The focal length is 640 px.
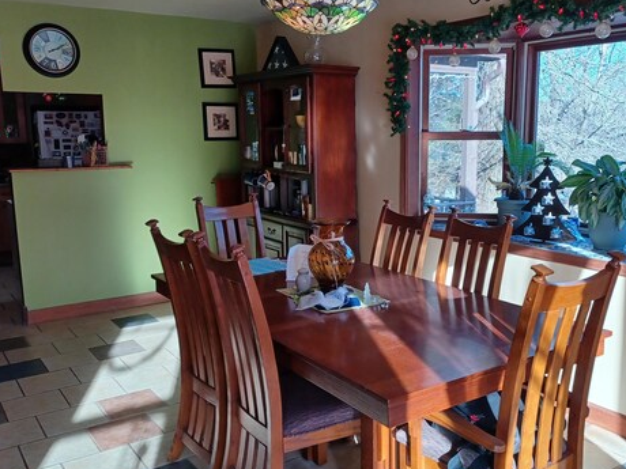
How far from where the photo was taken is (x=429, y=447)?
203 cm

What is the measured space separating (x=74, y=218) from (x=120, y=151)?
0.64 metres

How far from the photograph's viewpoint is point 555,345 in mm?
1730

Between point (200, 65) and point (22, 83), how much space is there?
4.54 ft

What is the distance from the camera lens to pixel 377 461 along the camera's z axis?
2.13 m

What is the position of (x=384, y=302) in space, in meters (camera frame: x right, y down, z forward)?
(0.29, 0.27, 2.53)

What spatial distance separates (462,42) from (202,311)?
2.21 meters

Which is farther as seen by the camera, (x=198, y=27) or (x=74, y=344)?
(x=198, y=27)

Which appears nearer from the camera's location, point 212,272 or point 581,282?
point 581,282

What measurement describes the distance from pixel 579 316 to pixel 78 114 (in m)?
5.46

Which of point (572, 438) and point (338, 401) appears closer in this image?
point (572, 438)

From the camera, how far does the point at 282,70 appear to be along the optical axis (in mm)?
4622

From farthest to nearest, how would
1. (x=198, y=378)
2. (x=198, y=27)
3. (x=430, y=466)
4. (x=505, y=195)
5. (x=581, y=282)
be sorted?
(x=198, y=27) → (x=505, y=195) → (x=198, y=378) → (x=430, y=466) → (x=581, y=282)

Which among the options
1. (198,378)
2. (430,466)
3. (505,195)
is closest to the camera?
(430,466)

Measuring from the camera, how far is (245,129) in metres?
5.42

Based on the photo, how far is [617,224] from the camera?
307 centimetres

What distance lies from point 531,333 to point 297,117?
327 cm

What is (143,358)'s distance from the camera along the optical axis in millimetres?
4134

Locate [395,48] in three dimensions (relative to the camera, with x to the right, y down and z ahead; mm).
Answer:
(521, -1174, 4010)

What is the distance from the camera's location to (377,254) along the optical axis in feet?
11.7

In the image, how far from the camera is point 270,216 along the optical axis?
5044 mm

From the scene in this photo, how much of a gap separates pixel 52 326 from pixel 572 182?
3.78 metres

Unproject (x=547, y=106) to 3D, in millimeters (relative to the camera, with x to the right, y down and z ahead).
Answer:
(1410, -768, 3750)
